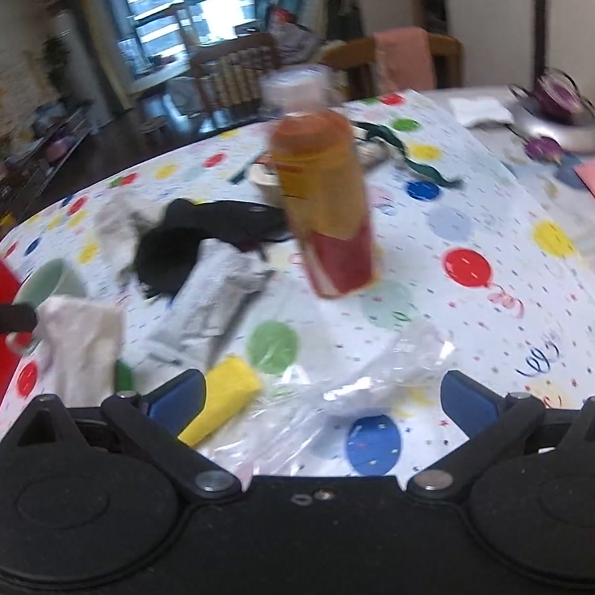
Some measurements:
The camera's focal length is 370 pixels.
Does the bottle at 312,146 fit in 0.029 m of space side to side?
No.
Which has the larger depth value, the bottle at 312,146 or the green mug at 66,283?
The green mug.
What depth would a depth sensor at the camera report for the yellow roll at 232,382?
0.263 m.
Estimate the real-world distance between the green mug at 66,283 and the yellow roll at 232,382.
0.218 m.
